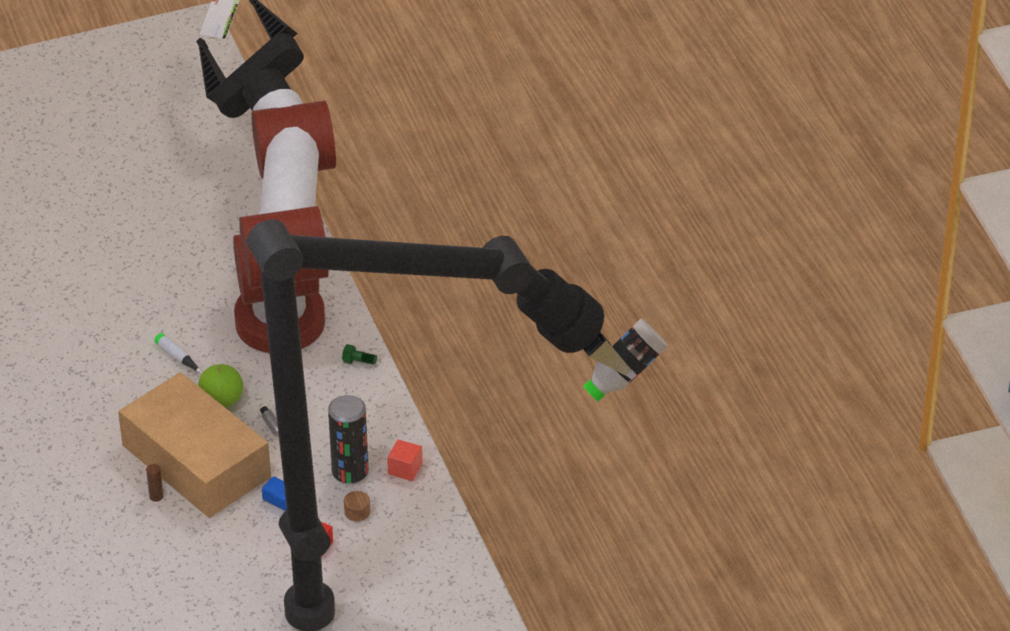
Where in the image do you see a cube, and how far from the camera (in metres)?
(405, 460), 4.632 metres

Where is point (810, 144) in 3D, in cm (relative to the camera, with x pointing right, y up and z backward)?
(59.0, 32.9, -629.7)

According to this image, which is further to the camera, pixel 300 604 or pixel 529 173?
pixel 529 173

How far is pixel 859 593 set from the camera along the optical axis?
17.961ft

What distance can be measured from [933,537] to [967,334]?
363mm

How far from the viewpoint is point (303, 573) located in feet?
14.397

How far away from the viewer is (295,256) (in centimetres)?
397.7

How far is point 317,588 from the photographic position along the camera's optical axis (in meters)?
4.419

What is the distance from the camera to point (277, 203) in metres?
4.654

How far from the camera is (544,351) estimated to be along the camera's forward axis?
5892 millimetres

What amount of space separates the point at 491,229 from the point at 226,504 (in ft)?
5.291

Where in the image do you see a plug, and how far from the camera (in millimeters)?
[270,420], 4720 millimeters

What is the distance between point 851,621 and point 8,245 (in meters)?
1.533

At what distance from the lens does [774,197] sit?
6.188 m

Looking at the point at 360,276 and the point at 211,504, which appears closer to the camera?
the point at 211,504

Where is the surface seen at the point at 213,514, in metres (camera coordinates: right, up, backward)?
(-0.411, -0.281, -4.607)

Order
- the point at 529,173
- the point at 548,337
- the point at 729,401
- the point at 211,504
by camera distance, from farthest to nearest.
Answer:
1. the point at 529,173
2. the point at 729,401
3. the point at 211,504
4. the point at 548,337

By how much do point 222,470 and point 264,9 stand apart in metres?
0.811

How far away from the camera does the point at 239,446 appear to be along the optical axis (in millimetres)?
4605
